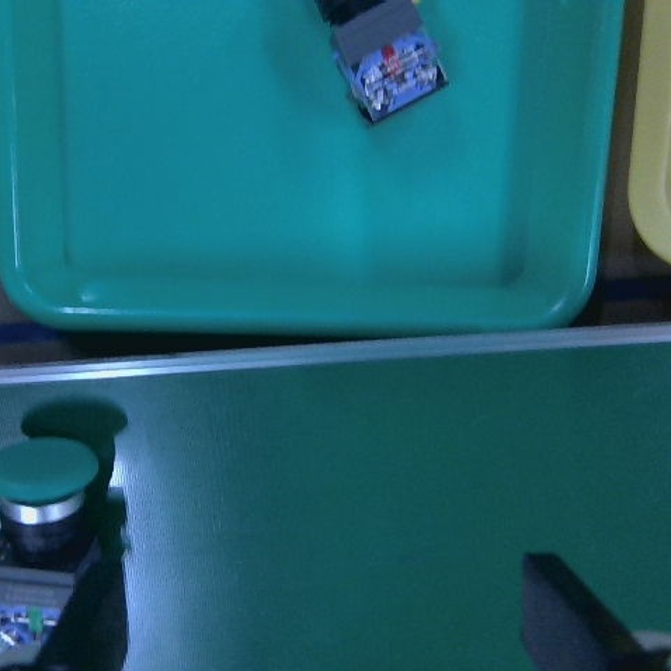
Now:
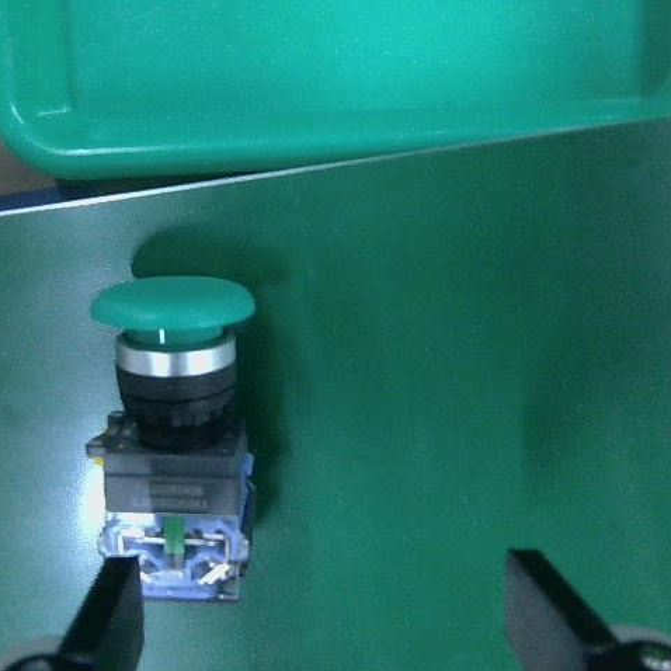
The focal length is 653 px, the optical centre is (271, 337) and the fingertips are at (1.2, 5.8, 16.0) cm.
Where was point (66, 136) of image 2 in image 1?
[61, 295]
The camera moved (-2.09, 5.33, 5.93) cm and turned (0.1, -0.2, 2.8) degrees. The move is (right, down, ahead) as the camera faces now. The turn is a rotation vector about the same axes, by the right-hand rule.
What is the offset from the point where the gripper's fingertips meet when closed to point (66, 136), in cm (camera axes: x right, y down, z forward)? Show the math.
Match in image 1: (61, 295)
Lens distortion: small
With the camera's turn undone = (61, 295) rotated by (-0.1, 0.2, -2.8) degrees = (62, 306)
Parallax in y = 306 − 136 = 170 px
Pixels from centre = 306 − 337 = -31 px
Depth = (focal length × move down − pixels from centre × move ahead) ÷ parallax = (653 × 5.33 − (-31) × 5.93) ÷ 170 = (3480.49 − (-183.83)) ÷ 170 = 3664.32 ÷ 170 = 21.6 cm
Right of the camera = (x − centre x) × depth ÷ focal length = (66 − 271) × 21.6 ÷ 653 = -6.8 cm
Down from the camera = (y − centre y) × depth ÷ focal length = (136 − 337) × 21.6 ÷ 653 = -6.6 cm
From the fingertips = (right, down, depth) − fingertips = (-6.8, -6.6, 21.6) − (1.2, 5.8, 16.0) = (-8.0, -12.4, 5.6) cm
Is that point where the fingertips would close? no
